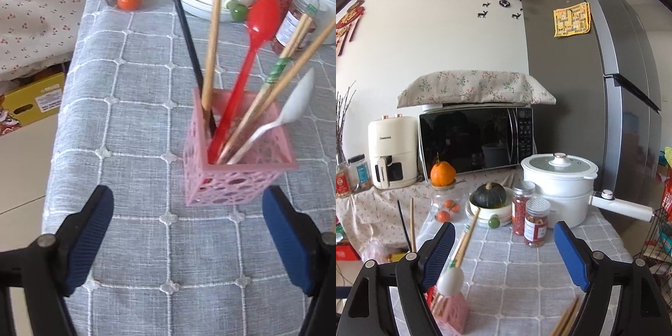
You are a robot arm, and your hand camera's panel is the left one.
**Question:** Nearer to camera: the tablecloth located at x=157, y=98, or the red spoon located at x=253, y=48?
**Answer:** The red spoon

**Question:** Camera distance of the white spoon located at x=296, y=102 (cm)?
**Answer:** Approx. 16.0 cm

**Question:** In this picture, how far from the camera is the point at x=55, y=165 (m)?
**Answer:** Approx. 0.271 m

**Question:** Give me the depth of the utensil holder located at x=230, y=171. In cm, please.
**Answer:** Approx. 16.6 cm

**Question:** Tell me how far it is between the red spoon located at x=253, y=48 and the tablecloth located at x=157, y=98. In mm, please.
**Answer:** Approx. 152 mm

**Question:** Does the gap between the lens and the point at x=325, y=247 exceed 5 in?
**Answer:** No

